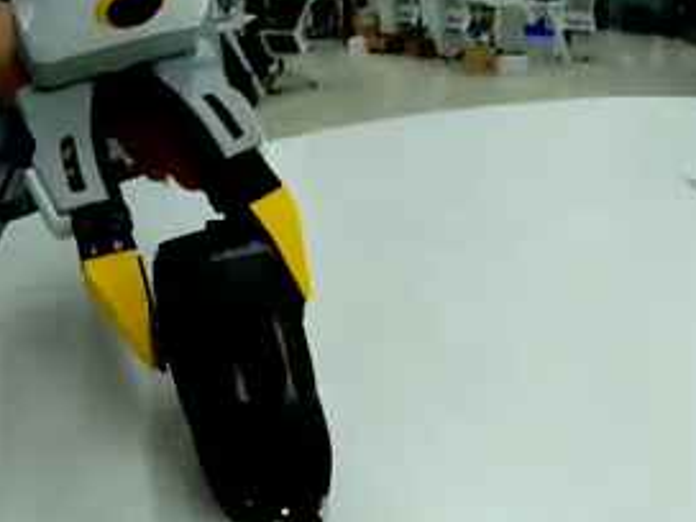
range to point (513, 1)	3.69 m.
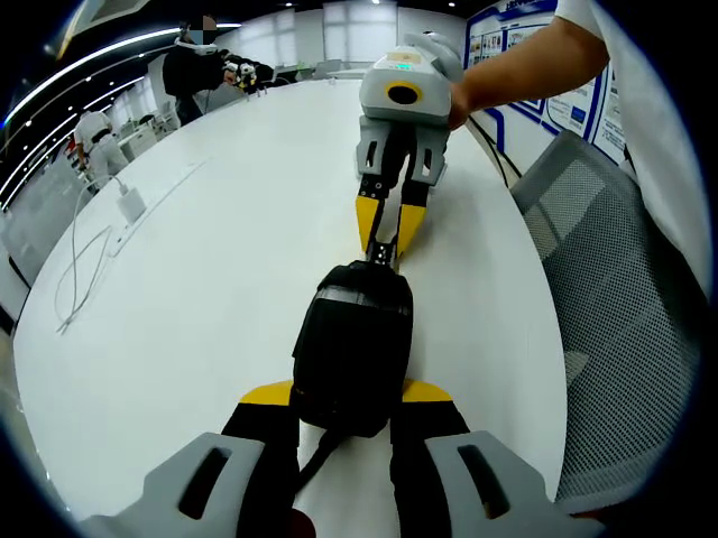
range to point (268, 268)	0.21 m.
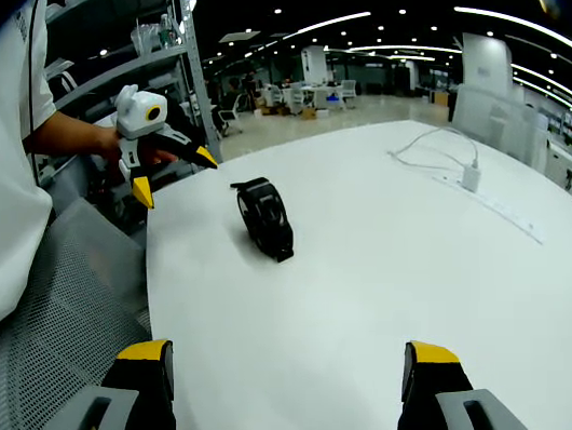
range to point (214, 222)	0.37 m.
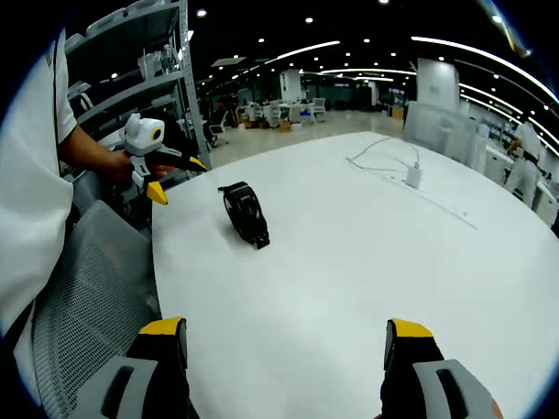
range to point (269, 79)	4.68 m.
